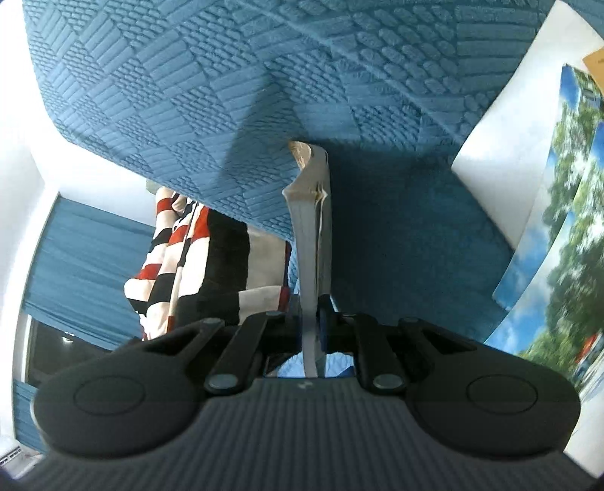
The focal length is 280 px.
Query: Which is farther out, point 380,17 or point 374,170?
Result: Point 374,170
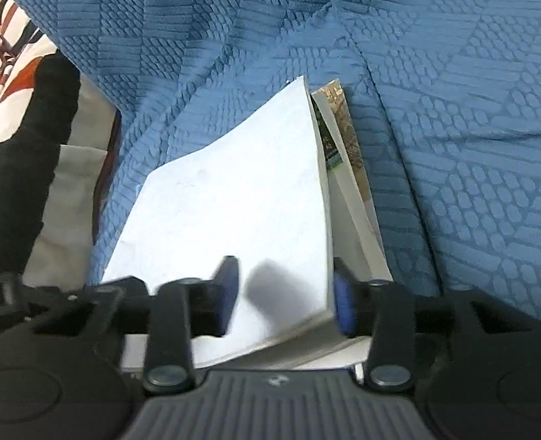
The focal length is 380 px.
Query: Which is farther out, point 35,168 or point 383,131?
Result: Point 35,168
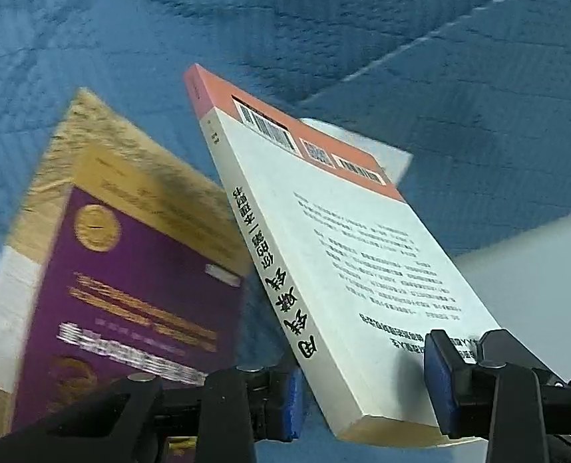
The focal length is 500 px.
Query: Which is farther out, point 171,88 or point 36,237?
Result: Point 171,88
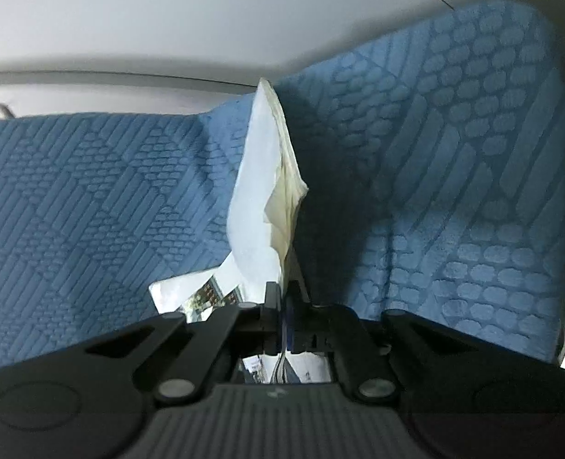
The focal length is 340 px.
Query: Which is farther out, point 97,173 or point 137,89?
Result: Point 137,89
